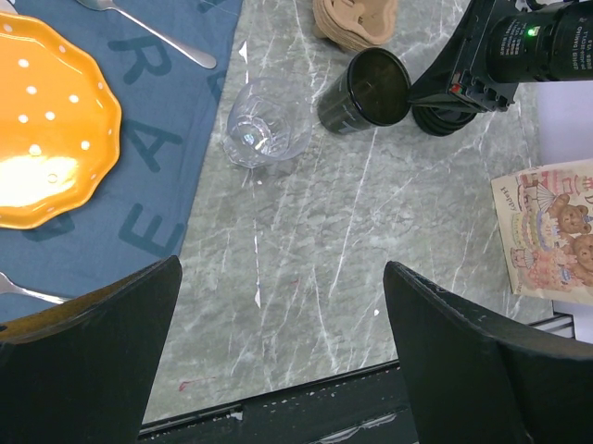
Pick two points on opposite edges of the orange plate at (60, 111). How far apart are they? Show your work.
Real span ≈ 16.7 cm
Edges: (60, 36), (60, 213)
Span in the image = 213 - 36 = 177 px
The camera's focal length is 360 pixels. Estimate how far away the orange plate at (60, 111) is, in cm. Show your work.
Distance = focal length * real span / span in the image = 360 * 16.7 / 177 = 34.0 cm
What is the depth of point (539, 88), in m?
0.714
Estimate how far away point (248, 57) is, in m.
0.446
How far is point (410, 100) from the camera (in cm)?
41.2
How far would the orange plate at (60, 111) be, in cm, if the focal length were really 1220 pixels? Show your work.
Distance = focal length * real span / span in the image = 1220 * 16.7 / 177 = 115.1 cm
